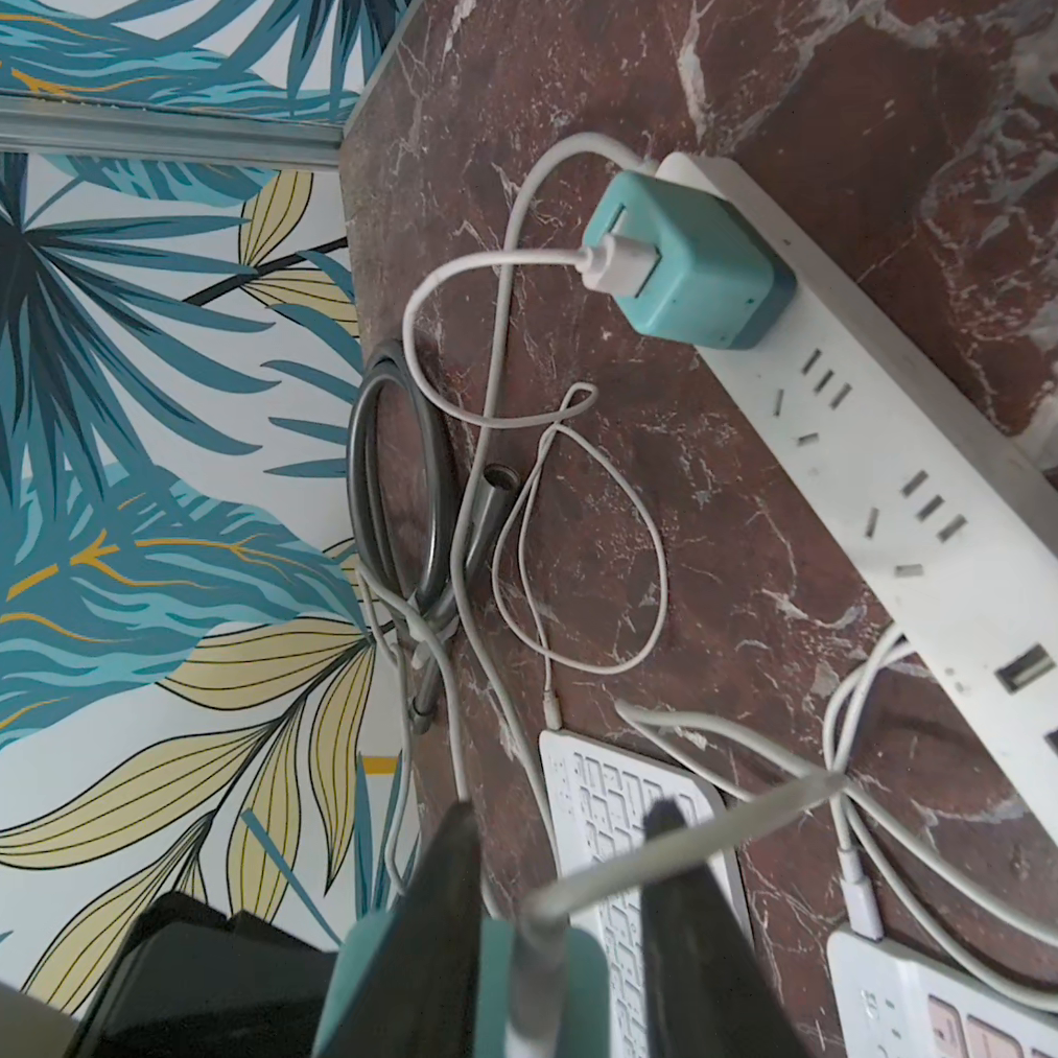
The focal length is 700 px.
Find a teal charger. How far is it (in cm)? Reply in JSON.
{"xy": [714, 295], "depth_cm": 18.0}
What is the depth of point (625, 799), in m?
0.34
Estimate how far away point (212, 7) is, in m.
0.50
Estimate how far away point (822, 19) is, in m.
0.21
